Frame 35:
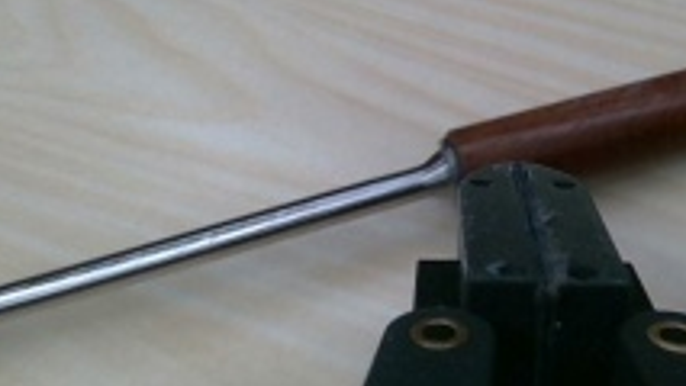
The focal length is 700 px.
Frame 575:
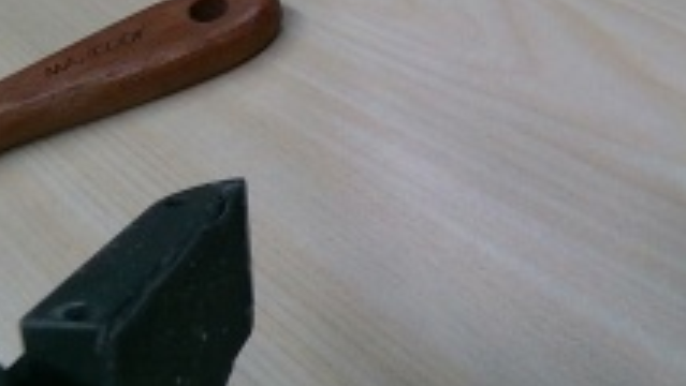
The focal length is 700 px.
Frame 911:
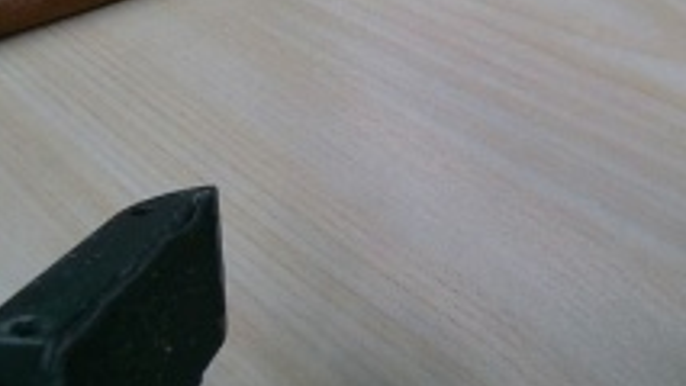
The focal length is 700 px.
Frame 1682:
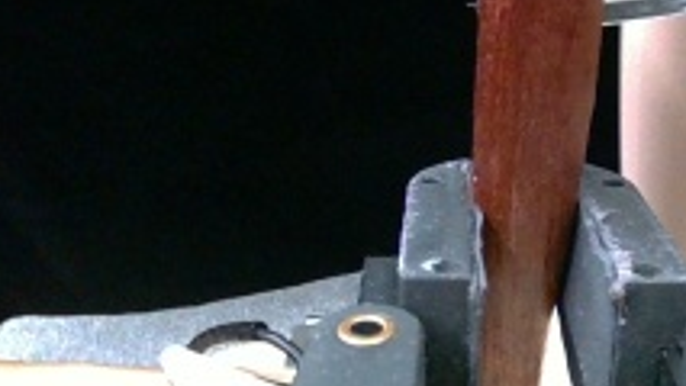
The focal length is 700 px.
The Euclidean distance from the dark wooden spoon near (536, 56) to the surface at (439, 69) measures 43 inches.
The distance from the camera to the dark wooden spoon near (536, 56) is 3 inches.
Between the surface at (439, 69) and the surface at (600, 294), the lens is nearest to the surface at (600, 294).
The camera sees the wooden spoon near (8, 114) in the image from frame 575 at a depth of 7 inches.
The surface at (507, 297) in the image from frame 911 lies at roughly 5 inches from the camera.
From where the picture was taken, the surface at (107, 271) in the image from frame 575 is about 3 inches away.
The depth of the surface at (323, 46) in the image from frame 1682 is 44 inches.
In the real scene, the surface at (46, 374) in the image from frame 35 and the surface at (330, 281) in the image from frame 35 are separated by 2 inches, point to point.
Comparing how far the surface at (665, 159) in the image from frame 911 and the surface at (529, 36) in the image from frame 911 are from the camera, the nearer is the surface at (665, 159) in the image from frame 911.
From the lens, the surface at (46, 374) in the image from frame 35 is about 6 inches away.
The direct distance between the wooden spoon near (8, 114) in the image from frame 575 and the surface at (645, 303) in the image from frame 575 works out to 6 inches.
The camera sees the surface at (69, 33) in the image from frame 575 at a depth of 8 inches.
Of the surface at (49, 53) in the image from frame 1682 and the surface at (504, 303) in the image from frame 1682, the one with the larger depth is the surface at (49, 53) in the image from frame 1682.
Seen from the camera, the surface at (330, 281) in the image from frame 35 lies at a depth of 6 inches.
